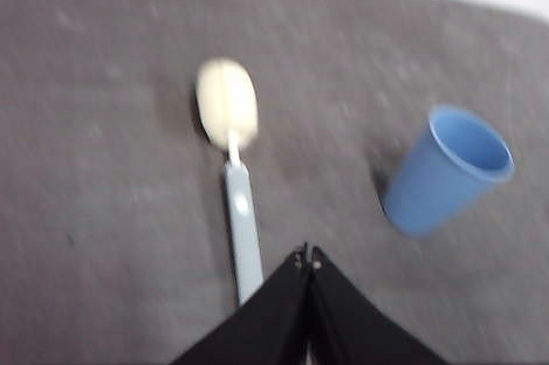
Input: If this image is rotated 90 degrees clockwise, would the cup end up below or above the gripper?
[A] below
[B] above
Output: A
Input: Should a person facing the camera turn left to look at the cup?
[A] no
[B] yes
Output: B
